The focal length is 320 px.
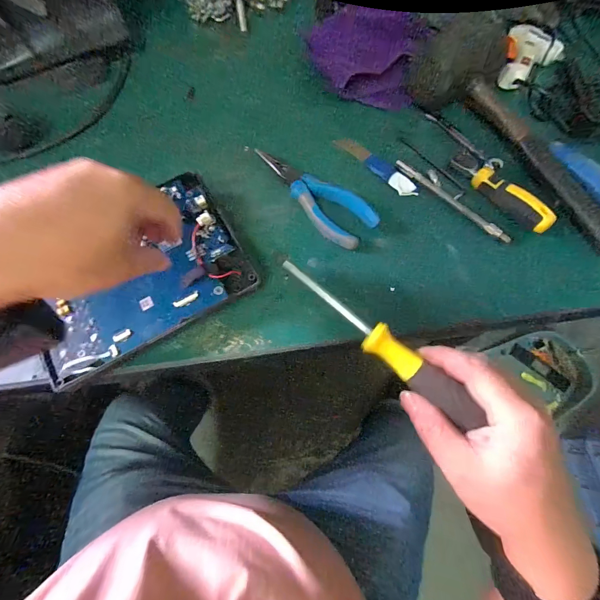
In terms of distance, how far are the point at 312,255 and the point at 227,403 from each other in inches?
13.45

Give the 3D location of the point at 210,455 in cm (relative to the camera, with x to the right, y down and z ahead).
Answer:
(-14.5, 25.1, 52.2)

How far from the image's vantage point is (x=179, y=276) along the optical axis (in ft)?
0.939

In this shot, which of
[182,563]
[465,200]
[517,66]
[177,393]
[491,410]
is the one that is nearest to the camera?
[491,410]

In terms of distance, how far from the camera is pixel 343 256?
32.1 centimetres

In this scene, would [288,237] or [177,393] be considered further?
[177,393]

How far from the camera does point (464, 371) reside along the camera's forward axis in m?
0.209

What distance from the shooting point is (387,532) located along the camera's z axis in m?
0.453

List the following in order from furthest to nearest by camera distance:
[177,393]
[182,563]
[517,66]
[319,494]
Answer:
[177,393] → [319,494] → [517,66] → [182,563]

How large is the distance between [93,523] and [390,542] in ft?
1.331

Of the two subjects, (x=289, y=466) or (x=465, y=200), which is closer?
(x=465, y=200)

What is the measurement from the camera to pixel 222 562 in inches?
10.44

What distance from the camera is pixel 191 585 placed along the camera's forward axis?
245 millimetres

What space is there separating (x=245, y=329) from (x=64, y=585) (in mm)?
229

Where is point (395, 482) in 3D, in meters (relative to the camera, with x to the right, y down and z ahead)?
(0.140, 0.268, 0.475)

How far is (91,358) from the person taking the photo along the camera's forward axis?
0.856 feet

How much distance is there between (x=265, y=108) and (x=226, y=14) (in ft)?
0.591

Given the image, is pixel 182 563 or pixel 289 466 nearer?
pixel 182 563

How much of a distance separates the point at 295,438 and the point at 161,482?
0.209 metres

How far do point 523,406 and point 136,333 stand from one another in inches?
11.09

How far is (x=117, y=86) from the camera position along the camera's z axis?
0.405 meters

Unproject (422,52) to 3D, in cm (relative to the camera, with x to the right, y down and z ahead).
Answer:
(13.9, -28.1, 36.9)

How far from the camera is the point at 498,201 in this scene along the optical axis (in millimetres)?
331
